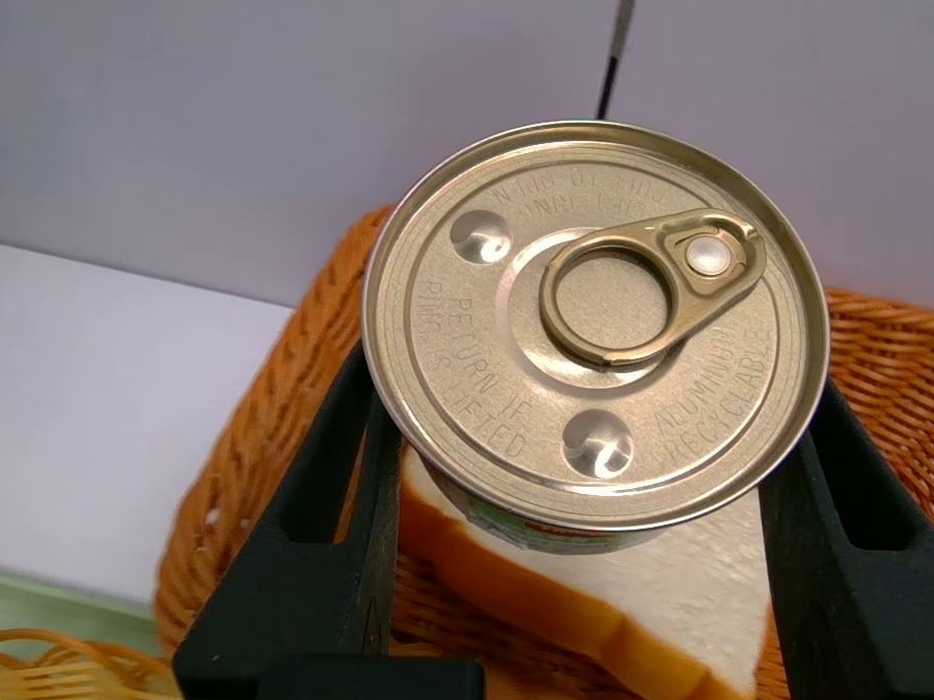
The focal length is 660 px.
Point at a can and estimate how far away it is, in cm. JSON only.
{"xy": [594, 305], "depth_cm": 9.6}
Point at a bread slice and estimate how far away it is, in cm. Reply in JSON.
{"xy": [653, 607], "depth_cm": 18.8}
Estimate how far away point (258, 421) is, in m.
0.198
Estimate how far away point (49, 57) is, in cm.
26.6
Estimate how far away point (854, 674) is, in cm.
7.2
